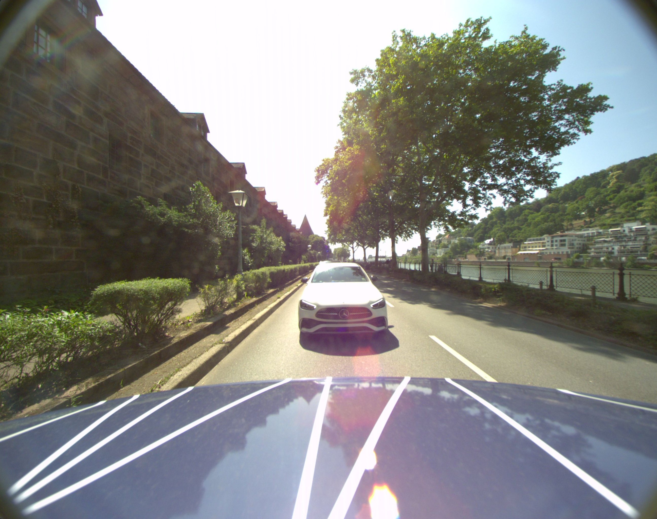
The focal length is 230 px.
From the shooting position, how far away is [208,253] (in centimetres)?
1146

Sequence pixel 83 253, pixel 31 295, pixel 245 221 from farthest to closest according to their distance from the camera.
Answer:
pixel 245 221 → pixel 83 253 → pixel 31 295

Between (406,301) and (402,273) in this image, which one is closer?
(406,301)

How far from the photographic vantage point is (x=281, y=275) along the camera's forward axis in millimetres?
11221

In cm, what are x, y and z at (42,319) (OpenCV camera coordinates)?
(-629, 127, 506)

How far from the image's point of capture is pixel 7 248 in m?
5.56

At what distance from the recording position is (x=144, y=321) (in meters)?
3.01

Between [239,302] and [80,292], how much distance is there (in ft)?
14.3

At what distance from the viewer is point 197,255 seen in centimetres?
1057

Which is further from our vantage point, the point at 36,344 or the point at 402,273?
the point at 402,273

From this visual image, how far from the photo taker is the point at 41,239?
6.25m

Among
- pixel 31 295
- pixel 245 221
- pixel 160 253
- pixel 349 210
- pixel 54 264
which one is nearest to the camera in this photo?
pixel 31 295

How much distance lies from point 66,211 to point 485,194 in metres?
25.0

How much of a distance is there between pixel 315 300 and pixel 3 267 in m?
7.55

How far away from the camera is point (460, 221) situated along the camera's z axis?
27930 mm

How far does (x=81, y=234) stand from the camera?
23.4 ft

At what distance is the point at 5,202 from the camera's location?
552 centimetres

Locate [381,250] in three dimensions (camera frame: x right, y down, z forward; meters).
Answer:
(10.03, -2.31, 44.92)

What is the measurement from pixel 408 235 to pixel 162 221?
125 ft

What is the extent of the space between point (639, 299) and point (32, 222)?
18.2m

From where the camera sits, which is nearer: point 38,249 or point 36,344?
point 36,344

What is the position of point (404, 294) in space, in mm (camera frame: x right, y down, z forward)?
(3595, 1566, 11030)

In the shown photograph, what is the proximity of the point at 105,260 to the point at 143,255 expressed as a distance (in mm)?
1127
